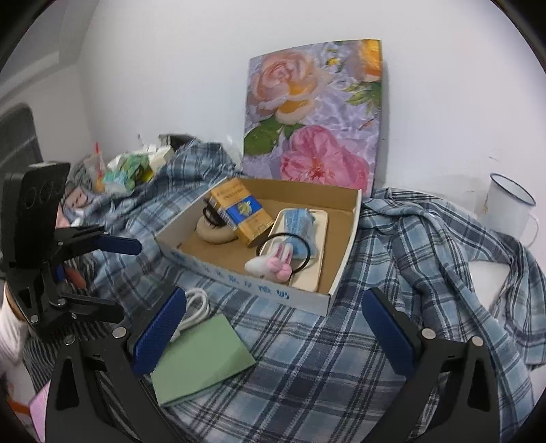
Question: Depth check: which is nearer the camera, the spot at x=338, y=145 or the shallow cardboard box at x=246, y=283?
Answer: the shallow cardboard box at x=246, y=283

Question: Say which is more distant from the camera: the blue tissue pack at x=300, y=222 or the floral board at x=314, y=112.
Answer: the floral board

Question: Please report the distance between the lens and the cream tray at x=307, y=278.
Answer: 22.0 centimeters

